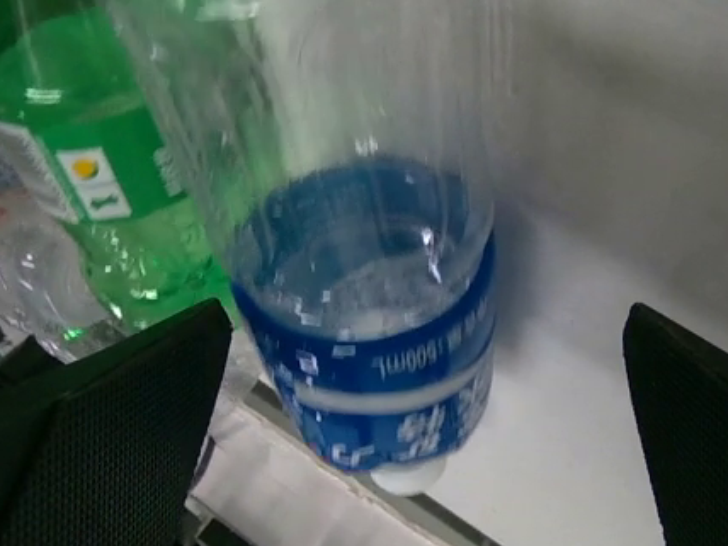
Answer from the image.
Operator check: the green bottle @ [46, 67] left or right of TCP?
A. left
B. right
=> A
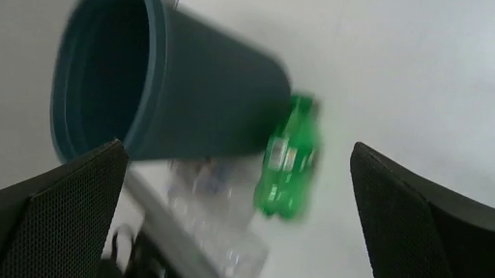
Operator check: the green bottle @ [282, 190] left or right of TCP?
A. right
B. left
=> A
